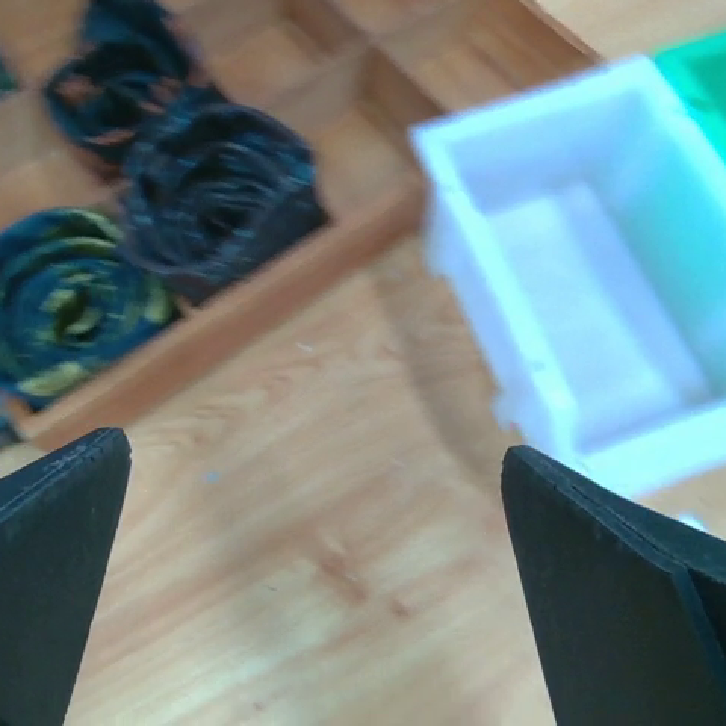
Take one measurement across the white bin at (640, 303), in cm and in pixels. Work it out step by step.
Real size ≈ 18.8 cm
Edge pixels: (538, 88), (707, 470)
Size in the image = √((707 - 538)² + (470 - 88)²) = 418 px
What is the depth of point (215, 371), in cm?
34.8
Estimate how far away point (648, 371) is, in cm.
33.1
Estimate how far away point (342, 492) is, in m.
0.32
